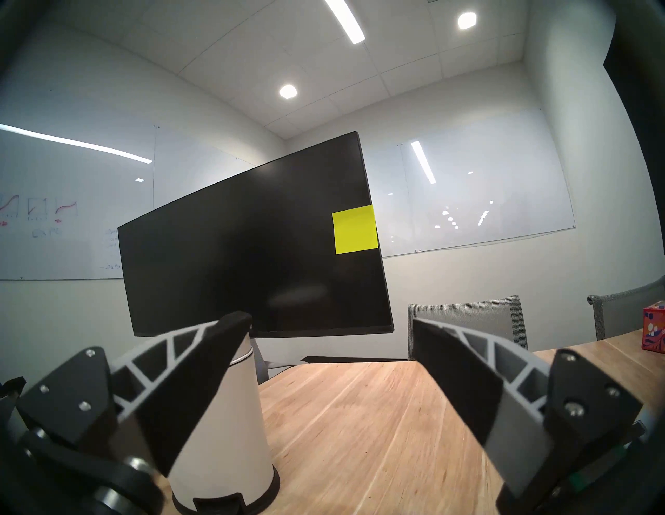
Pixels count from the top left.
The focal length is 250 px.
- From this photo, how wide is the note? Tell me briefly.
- The real width of the note is roughly 7.5 cm.
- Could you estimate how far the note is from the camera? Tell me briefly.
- The distance between the lens and the note is 43.9 cm.
